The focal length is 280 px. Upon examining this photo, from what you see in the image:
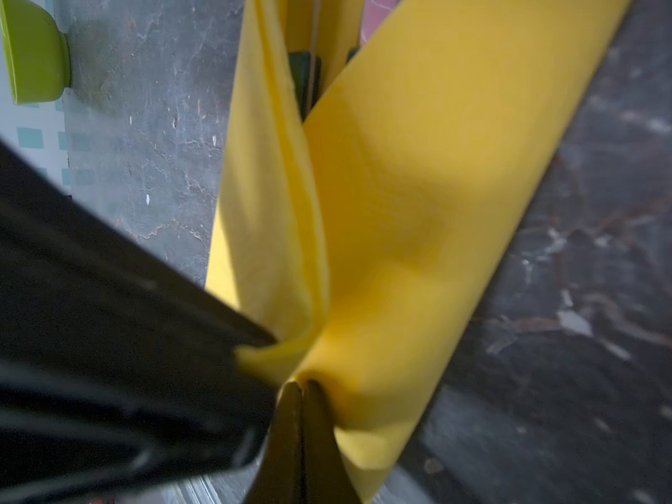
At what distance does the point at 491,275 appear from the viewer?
6.9 cm

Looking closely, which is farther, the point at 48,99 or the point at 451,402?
the point at 48,99

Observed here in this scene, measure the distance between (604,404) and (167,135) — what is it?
207 mm

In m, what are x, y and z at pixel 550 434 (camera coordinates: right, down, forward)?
(0.046, 0.037, 0.069)

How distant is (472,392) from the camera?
7.7 cm

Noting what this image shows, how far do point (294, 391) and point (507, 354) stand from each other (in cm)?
5.7

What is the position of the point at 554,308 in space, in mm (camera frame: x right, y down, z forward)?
(44, 11, 64)

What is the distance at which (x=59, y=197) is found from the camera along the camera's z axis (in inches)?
1.18

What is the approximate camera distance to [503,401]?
0.073 m

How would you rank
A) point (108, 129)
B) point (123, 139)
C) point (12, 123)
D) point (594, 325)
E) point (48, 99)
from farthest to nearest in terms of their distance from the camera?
point (12, 123)
point (48, 99)
point (108, 129)
point (123, 139)
point (594, 325)

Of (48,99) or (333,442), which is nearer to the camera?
(333,442)

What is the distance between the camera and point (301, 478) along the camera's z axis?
65mm

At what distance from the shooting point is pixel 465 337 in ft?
0.249

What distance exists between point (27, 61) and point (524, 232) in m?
0.463

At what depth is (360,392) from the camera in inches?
3.09

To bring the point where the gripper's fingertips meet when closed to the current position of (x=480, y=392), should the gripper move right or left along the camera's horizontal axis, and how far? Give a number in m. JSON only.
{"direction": "right", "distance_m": 0.048}

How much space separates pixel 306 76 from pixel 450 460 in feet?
0.360

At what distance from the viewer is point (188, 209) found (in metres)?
0.158

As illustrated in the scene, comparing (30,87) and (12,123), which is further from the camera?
(12,123)

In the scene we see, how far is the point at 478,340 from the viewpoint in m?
0.074

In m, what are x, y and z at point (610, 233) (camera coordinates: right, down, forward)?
(0.049, -0.003, 0.058)

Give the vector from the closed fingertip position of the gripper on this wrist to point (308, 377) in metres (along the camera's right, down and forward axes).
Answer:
(0.004, -0.011, -0.008)

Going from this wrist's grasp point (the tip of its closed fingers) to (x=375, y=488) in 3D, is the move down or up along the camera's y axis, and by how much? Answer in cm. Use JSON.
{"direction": "down", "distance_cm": 2.2}

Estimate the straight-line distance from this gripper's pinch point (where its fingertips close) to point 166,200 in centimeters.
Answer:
15.1

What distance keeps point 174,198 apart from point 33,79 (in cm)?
30.0

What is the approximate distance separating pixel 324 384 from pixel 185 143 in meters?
0.141

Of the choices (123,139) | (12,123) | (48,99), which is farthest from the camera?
(12,123)
